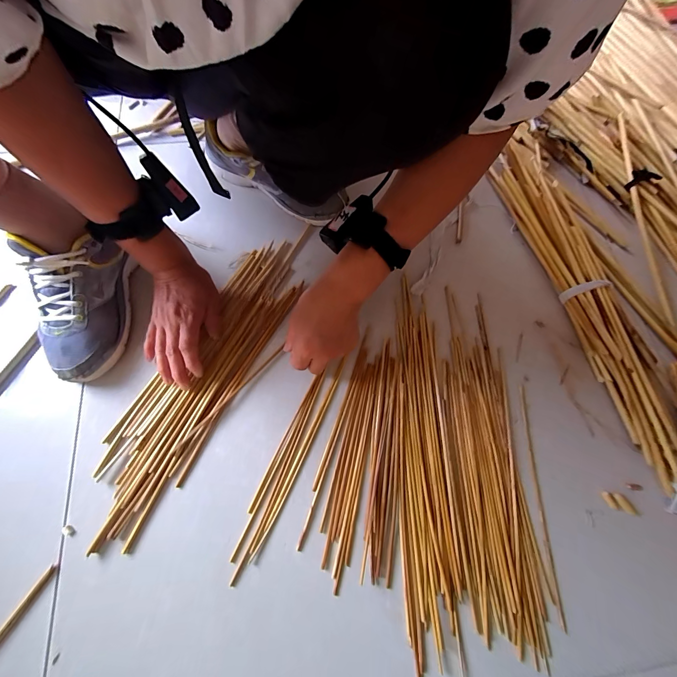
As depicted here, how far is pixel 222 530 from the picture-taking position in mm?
354

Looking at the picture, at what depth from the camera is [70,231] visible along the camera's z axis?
36.1 cm

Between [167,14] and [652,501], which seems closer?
[167,14]

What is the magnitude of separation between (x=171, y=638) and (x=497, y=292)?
588mm

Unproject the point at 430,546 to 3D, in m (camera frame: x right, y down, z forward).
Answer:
(0.105, 0.237, 0.350)

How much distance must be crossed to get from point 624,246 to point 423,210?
415mm

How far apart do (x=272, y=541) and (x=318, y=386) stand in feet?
0.603

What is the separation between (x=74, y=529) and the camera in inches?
13.58

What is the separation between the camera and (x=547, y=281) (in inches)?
18.46

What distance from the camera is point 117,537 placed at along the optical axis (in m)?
0.343

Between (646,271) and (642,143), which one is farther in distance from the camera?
(642,143)

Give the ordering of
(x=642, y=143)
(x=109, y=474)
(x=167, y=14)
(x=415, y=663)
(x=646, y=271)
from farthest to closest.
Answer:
(x=642, y=143), (x=646, y=271), (x=109, y=474), (x=415, y=663), (x=167, y=14)

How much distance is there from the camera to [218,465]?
0.374m

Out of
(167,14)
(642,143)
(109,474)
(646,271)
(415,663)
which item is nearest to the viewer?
(167,14)

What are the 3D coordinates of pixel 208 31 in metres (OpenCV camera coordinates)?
(-0.071, -0.169, 0.169)

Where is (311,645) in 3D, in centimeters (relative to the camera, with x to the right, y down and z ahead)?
(-2.8, 32.6, 32.6)

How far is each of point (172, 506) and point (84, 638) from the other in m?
0.139

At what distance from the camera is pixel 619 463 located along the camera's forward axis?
0.391 m

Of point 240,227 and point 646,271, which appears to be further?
point 240,227

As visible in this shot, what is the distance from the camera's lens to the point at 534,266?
481mm

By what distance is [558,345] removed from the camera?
435 millimetres

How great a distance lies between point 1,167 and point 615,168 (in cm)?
82.3

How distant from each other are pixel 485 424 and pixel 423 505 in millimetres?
128
